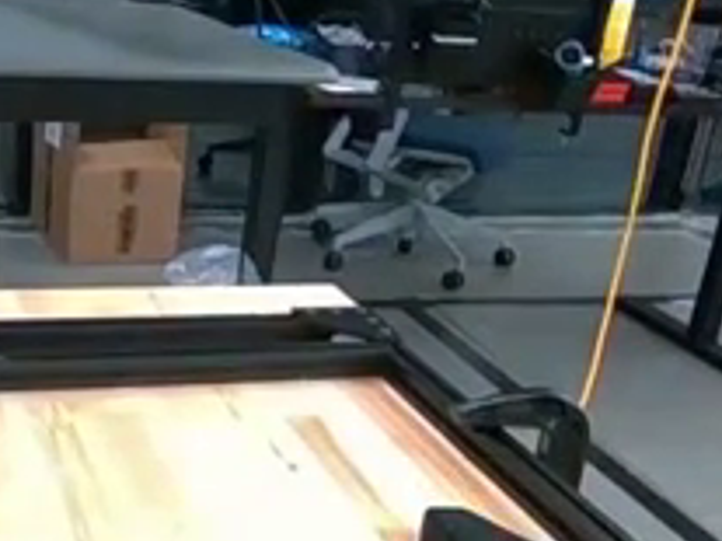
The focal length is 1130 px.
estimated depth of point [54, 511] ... 22 inches.
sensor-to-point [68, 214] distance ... 135 inches.
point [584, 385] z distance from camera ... 125 inches.
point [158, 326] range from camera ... 32 inches.
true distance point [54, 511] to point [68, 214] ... 117 inches.
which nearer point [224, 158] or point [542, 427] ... Point [542, 427].
